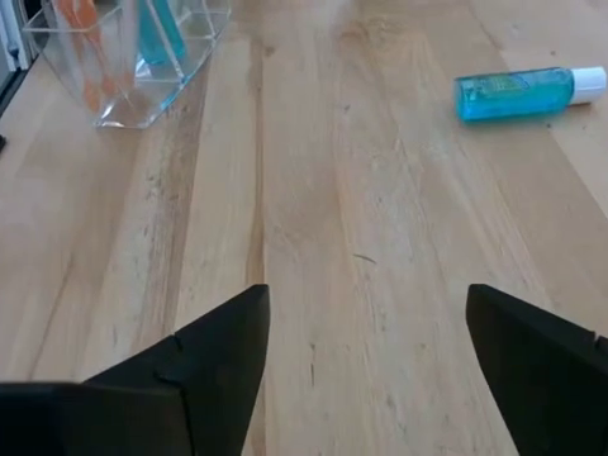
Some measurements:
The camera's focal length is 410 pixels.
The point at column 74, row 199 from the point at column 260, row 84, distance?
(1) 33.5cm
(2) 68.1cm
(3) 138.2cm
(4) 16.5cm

4

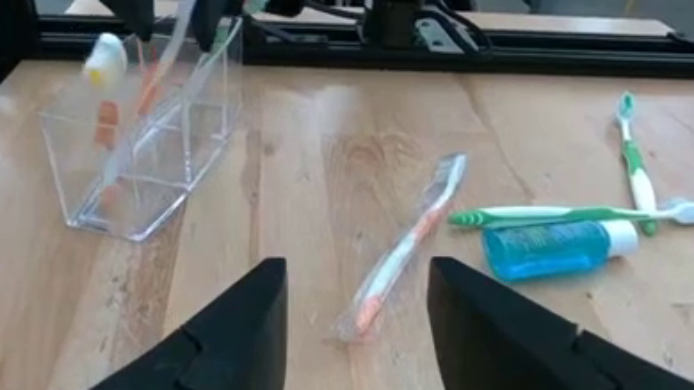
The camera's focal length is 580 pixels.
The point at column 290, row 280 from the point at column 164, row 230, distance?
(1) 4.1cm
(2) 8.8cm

2

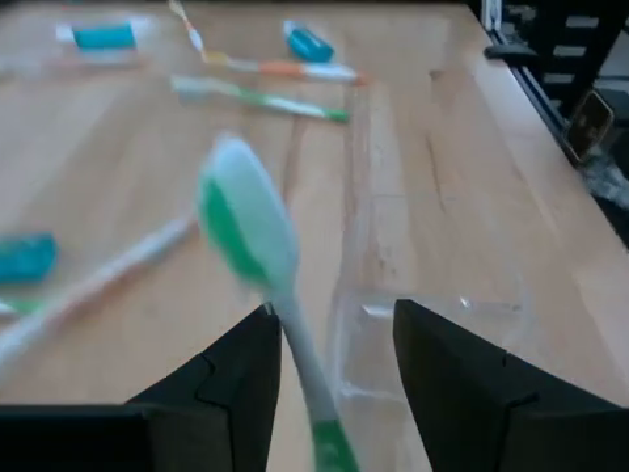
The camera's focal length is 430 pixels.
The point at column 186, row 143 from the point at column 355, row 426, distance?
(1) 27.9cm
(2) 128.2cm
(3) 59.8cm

1

